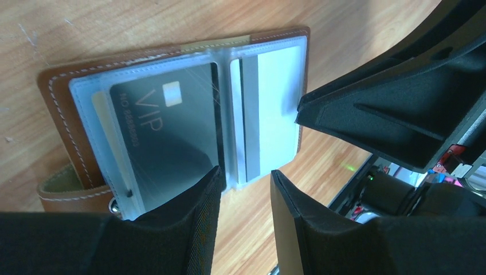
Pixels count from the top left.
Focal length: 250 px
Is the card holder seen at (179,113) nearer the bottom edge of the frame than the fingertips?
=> No
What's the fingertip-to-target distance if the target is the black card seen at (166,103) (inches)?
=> About 2.4 inches
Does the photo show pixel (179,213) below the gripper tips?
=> Yes
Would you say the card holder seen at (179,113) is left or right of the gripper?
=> Left
